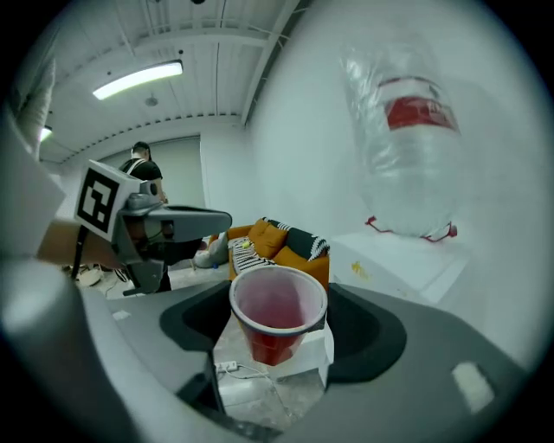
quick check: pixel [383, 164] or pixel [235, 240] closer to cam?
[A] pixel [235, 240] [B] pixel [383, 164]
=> [B]
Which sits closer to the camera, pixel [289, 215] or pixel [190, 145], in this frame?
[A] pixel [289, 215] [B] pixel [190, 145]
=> [A]
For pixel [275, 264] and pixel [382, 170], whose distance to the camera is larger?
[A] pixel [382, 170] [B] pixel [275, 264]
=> [B]
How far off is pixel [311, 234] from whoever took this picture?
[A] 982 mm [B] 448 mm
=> [A]
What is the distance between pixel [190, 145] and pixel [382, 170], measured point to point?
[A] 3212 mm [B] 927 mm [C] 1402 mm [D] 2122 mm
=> [A]
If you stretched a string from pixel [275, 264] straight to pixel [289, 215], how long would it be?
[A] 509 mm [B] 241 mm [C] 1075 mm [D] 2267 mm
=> [A]
